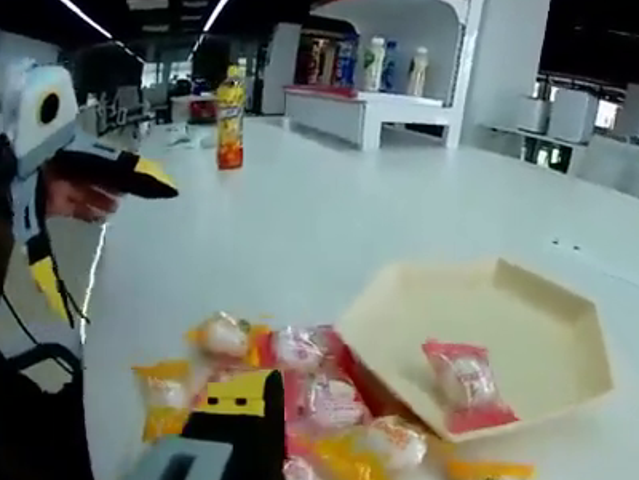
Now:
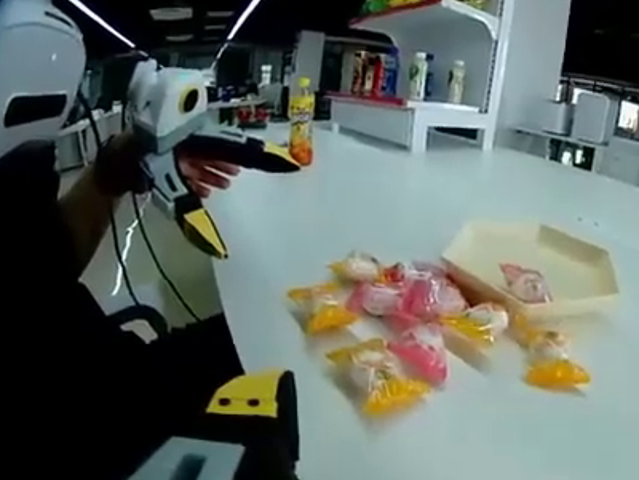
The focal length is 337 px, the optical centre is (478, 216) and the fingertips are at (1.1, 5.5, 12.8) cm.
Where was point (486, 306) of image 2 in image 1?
[389, 425]
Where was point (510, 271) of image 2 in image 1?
[437, 354]
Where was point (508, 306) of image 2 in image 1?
[424, 429]
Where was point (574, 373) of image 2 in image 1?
out of view
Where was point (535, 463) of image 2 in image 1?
out of view
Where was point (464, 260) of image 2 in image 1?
[368, 335]
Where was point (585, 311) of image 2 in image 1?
[556, 416]
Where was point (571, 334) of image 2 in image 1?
[529, 468]
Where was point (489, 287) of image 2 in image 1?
[393, 394]
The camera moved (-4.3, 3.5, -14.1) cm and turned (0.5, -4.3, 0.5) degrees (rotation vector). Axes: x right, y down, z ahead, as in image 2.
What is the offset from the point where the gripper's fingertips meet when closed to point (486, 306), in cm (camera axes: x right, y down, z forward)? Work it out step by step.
Match in image 1: (389, 425)
Lens distortion: too large to triangulate
Depth ≈ 29.5 cm
Right of the camera = (x − centre x) × depth / focal length = (486 − 478) × 29.5 / 337 = 0.7 cm
Down from the camera = (y − centre y) × depth / focal length = (306 − 216) × 29.5 / 337 = 7.9 cm
Offset = (right, down, depth) − fingertips = (0.7, 7.9, 29.5) − (1.1, 5.5, 12.8) = (-0.4, 2.4, 16.7) cm
Would the fingertips close on that exact spot? no
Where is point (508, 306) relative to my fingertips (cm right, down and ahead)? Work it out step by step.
Match in image 1: (424, 429)
Lens distortion: too large to triangulate
Depth ≈ 29.7 cm
Right of the camera ≈ 2.7 cm
Down from the camera ≈ 8.1 cm
Offset = (right, down, depth) − fingertips = (2.7, 8.1, 29.7) − (1.1, 5.5, 12.8) = (1.6, 2.6, 16.9) cm
Would the fingertips close on that exact spot? no
